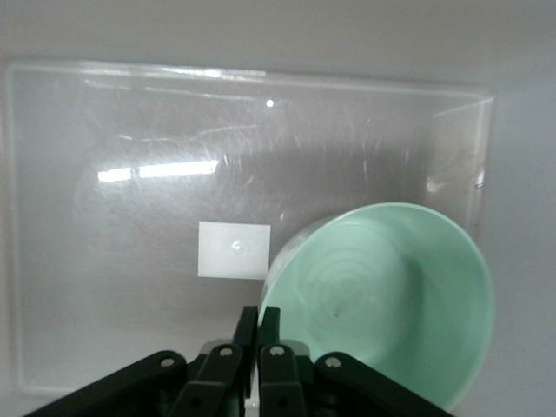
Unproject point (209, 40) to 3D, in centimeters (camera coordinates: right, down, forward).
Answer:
(-3.9, -9.5, 18.5)

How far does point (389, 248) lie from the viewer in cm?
19.6

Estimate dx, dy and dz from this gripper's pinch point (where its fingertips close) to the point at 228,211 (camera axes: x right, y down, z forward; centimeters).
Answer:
(-2.2, -6.3, 4.7)

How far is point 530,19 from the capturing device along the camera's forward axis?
17.4 cm

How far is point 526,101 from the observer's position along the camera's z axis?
19.4 centimetres

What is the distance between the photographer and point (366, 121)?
0.20 meters

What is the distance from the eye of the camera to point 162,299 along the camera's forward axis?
0.715ft

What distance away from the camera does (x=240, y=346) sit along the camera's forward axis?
0.12 metres

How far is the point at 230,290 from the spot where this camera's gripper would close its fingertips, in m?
0.06

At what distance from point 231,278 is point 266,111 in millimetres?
107

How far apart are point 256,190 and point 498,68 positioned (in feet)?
0.49

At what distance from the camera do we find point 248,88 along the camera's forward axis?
0.20 m

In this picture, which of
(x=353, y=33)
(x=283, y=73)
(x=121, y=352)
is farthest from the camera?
(x=121, y=352)

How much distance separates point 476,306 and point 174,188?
180 millimetres

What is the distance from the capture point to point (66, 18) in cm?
17.4

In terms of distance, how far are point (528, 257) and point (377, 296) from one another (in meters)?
0.11

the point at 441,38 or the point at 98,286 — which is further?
the point at 98,286

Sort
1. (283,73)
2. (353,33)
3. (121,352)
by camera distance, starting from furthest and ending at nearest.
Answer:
1. (121,352)
2. (283,73)
3. (353,33)

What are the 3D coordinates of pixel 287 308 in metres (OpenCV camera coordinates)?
(0.004, 0.057, 0.197)

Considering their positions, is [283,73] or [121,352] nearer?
[283,73]

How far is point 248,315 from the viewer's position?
0.491ft

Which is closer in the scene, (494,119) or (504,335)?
(494,119)

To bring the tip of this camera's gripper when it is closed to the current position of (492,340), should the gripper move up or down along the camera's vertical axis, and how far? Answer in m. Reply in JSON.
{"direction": "down", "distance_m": 0.024}

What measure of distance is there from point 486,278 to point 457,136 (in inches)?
3.60

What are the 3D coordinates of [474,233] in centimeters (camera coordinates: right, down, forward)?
(12.4, 1.3, 21.4)

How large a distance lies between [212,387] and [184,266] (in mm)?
132

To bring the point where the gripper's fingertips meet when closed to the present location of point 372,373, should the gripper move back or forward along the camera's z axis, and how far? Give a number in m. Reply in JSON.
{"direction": "back", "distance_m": 0.060}
